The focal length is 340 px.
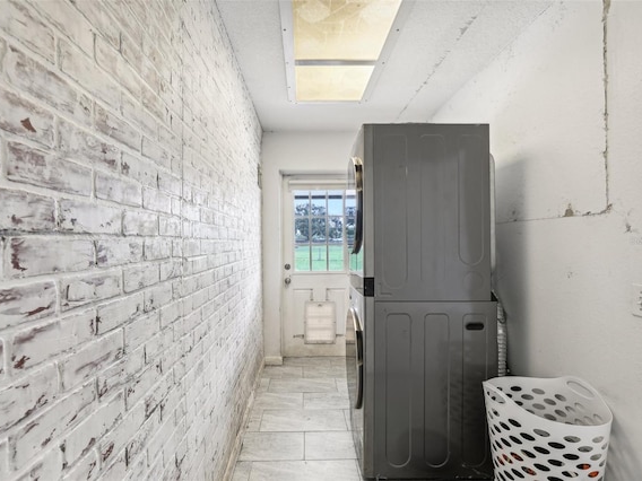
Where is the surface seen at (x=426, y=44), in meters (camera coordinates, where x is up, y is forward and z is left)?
(1.17, 2.04, -0.63)

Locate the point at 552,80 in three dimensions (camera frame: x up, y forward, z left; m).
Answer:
(0.80, 1.72, -1.15)

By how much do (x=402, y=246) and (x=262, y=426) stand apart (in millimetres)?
1626

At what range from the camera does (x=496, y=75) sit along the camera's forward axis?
2.21m

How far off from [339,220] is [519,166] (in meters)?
2.02

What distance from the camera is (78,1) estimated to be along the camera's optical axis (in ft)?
2.12

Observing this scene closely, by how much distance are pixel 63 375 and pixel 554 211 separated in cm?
199

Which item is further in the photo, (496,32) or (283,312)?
(283,312)

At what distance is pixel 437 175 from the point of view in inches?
66.8

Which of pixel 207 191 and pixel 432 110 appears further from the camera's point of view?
pixel 432 110

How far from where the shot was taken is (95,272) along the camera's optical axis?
69cm

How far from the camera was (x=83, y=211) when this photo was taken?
2.14 feet

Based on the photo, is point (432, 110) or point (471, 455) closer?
point (471, 455)

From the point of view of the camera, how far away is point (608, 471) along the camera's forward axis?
1.39 meters

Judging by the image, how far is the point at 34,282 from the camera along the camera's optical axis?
0.53m

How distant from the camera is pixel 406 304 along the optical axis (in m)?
1.70

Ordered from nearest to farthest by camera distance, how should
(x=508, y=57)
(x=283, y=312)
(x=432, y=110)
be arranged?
1. (x=508, y=57)
2. (x=432, y=110)
3. (x=283, y=312)

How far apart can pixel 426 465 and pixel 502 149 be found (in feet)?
6.08

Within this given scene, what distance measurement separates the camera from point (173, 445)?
1.08m

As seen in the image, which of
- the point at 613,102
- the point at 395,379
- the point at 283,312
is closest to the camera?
the point at 613,102

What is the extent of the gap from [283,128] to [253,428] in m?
2.71

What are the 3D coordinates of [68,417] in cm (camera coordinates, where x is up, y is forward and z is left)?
(-33, 60, 47)

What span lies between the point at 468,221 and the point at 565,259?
46 cm
